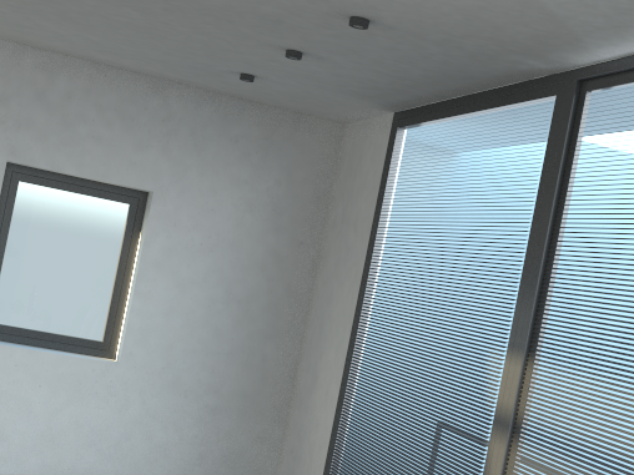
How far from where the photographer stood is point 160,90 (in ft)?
22.9

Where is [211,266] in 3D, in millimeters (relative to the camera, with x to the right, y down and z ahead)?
(-674, 185, 7087)

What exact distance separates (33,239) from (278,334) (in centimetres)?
167

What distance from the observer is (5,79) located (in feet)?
21.9

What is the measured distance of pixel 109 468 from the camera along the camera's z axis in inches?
272

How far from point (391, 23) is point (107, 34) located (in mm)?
1996

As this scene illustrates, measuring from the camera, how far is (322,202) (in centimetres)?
731

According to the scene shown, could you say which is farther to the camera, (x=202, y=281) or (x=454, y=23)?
(x=202, y=281)

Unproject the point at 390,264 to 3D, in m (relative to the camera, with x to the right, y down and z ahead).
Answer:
(0.40, 0.15, 6.10)

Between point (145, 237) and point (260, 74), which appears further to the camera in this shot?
point (145, 237)

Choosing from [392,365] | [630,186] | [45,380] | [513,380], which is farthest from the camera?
[45,380]

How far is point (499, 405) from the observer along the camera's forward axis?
458 centimetres

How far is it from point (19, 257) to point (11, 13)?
5.74 feet

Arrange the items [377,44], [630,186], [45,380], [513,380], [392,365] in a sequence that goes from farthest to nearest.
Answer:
[45,380], [392,365], [377,44], [513,380], [630,186]

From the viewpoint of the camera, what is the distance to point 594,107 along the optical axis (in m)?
4.40

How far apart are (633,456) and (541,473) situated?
62 centimetres

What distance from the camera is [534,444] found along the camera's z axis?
14.1 feet

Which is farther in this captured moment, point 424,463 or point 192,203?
point 192,203

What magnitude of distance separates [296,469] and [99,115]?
8.23ft

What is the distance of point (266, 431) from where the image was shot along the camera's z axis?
7.22 metres

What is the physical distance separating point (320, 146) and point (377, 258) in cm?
127

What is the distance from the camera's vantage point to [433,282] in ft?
18.0

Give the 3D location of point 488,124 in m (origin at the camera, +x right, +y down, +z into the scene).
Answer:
(0.82, -0.54, 5.27)
